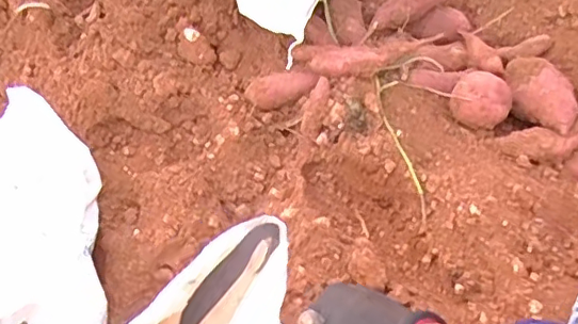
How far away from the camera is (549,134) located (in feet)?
3.102

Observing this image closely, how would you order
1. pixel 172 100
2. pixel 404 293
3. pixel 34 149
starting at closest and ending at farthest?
pixel 404 293 → pixel 34 149 → pixel 172 100

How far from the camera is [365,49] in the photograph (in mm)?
979

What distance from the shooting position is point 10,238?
0.872 metres

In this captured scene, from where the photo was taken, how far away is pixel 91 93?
39.59 inches

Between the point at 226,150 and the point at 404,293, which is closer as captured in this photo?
the point at 404,293

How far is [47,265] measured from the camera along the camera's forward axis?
874mm

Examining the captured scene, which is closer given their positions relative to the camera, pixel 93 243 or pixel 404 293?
pixel 404 293

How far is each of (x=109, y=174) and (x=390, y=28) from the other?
553 mm

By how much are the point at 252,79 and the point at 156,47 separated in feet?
0.585

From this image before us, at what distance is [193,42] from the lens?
1.073m

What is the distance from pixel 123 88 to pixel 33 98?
13.8cm

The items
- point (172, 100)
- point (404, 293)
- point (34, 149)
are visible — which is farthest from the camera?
point (172, 100)

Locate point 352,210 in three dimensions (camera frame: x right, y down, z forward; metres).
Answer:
(0.097, 0.074, 0.925)

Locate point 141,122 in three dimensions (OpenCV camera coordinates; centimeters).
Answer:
(-24.5, -6.6, 100.9)

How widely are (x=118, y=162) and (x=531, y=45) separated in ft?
2.454

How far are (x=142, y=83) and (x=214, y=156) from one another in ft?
0.585

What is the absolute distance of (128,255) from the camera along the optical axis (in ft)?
2.943

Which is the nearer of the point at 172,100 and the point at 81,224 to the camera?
the point at 81,224

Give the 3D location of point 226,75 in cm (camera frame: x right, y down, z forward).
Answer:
(-11.0, -15.4, 107.6)

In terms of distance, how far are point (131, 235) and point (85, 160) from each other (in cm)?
13.0

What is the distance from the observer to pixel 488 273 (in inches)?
31.15

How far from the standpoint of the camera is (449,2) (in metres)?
1.166
